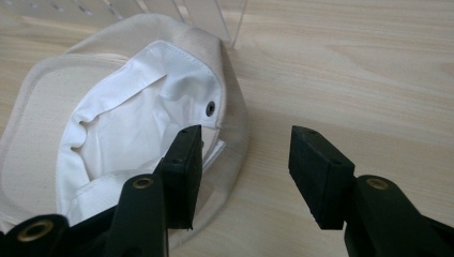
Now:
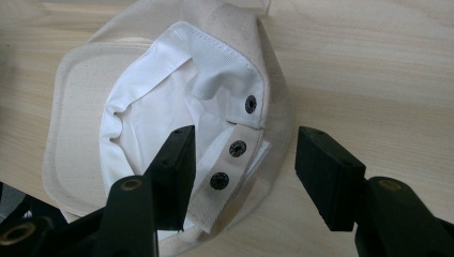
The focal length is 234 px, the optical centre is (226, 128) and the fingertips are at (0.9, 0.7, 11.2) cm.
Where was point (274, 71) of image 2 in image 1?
[233, 87]
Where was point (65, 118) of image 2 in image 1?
[24, 125]
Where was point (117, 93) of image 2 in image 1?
[86, 104]
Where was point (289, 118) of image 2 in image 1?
[245, 131]
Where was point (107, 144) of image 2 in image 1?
[67, 153]
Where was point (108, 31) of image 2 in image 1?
[87, 45]
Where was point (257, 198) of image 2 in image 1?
[213, 208]
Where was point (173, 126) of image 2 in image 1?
[139, 138]
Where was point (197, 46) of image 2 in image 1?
[169, 57]
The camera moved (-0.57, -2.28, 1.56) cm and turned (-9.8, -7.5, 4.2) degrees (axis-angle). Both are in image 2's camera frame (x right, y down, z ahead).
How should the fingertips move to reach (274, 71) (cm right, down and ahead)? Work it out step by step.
Same point in image 1: (233, 87)
Lens distortion: small
With the camera's turn undone = (233, 87) rotated by (9.8, 7.5, -4.2) degrees = (260, 42)
Parallax in y = 42 - 71 = -29 px
Pixels from centre = 42 - 128 = -86 px
Depth = (focal length * move down - pixels from centre * move ahead) / parallax = (234 * (-2.28) - (-86) * 1.56) / (-29) = (-533.52 - (-134.16)) / (-29) = -399.36 / (-29) = 13.8 cm
Right of the camera = (x - centre x) * depth / focal length = (274 - 226) * 13.8 / 234 = 2.8 cm
Down from the camera = (y - centre y) * depth / focal length = (71 - 128) * 13.8 / 234 = -3.4 cm
Offset = (right, down, depth) - fingertips = (2.8, -3.4, 13.8) - (0.9, 0.7, 11.2) = (1.9, -4.1, 2.6) cm
Is that point where the fingertips would close? no
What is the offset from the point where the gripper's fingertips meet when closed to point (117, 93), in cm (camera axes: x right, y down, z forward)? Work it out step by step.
Same point in image 1: (86, 104)
Lens distortion: small
With the camera's turn undone = (86, 104) rotated by (9.8, 7.5, -4.2) degrees = (119, 74)
Parallax in y = 74 - 93 = -19 px
Pixels from centre = 74 - 128 = -54 px
Depth = (focal length * move down - pixels from centre * move ahead) / parallax = (234 * (-2.28) - (-54) * 1.56) / (-19) = (-533.52 - (-84.24)) / (-19) = -449.28 / (-19) = 23.6 cm
Right of the camera ~ -11.2 cm
Down from the camera ~ -3.5 cm
Offset = (right, down, depth) - fingertips = (-11.2, -3.5, 23.6) - (0.9, 0.7, 11.2) = (-12.1, -4.2, 12.4) cm
Is that point where the fingertips would close? no
